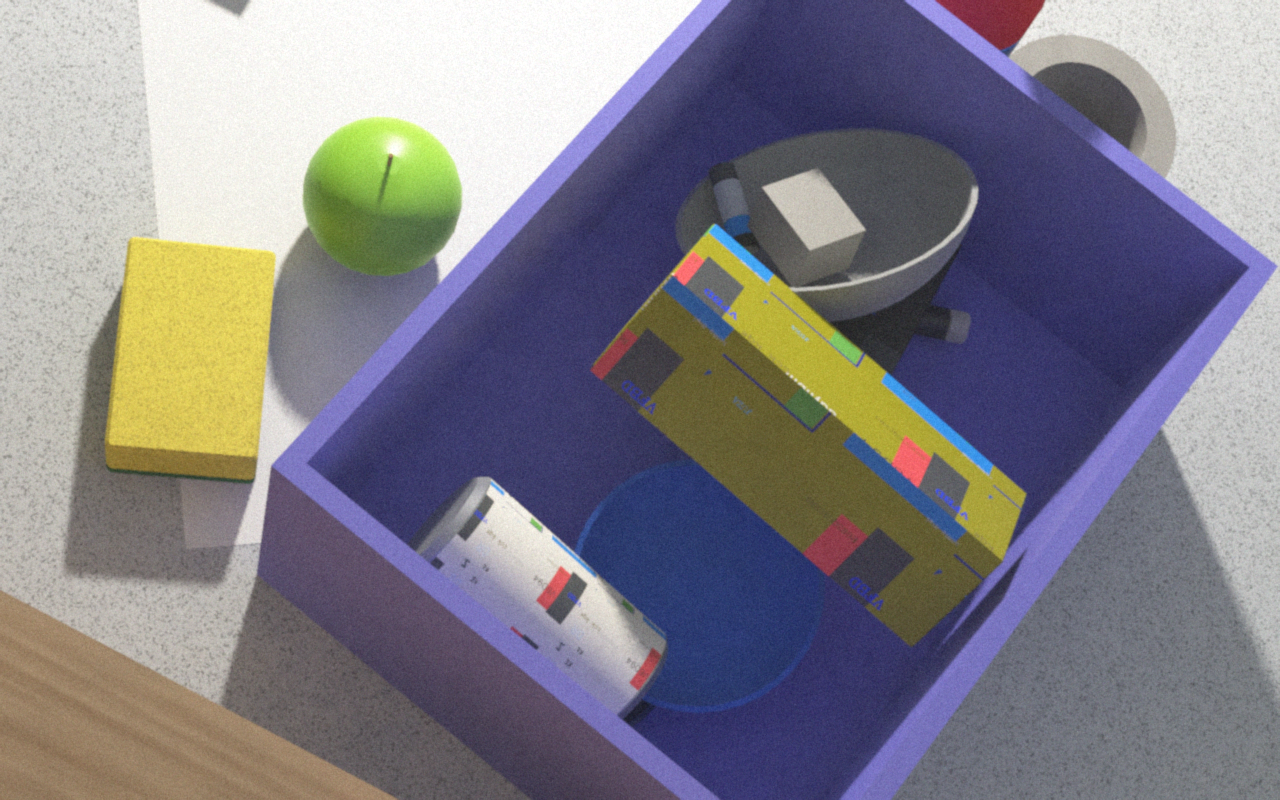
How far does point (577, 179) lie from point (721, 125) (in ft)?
0.693

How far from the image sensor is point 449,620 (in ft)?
3.359

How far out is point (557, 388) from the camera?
1239mm

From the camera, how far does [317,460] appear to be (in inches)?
41.04

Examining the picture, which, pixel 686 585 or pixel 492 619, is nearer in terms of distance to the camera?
pixel 492 619

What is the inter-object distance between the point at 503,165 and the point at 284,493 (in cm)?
30.7

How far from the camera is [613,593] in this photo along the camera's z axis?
3.606 ft

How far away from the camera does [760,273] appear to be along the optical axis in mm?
1124

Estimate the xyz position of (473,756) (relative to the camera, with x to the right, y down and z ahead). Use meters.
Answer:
(-0.083, 0.177, 1.166)

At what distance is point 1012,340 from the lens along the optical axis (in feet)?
4.265

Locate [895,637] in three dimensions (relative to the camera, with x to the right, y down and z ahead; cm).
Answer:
(13.3, 12.4, 122.6)

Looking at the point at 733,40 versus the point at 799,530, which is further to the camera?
the point at 733,40

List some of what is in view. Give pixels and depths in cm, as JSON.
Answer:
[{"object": "can", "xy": [543, 593], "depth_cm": 107.2}, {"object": "battery", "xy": [732, 205], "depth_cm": 121.5}]

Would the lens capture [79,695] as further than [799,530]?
No

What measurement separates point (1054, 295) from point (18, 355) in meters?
0.548

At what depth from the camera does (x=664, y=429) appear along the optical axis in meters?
1.099

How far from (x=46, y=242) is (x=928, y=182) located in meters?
0.459

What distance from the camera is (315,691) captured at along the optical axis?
3.813ft
